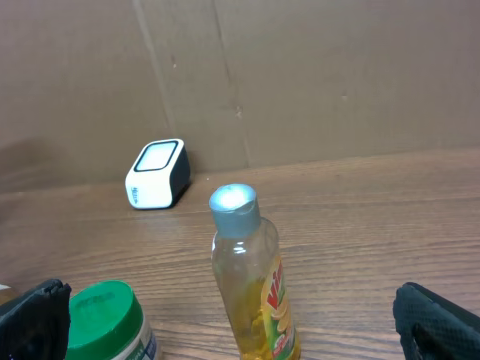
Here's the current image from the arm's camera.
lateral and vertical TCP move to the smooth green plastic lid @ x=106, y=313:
0.10 metres to the left / 0.13 metres down
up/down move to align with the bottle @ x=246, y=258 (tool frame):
0.06 metres down
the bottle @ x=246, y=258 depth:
0.21 metres
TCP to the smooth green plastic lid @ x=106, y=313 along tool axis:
0.11 metres
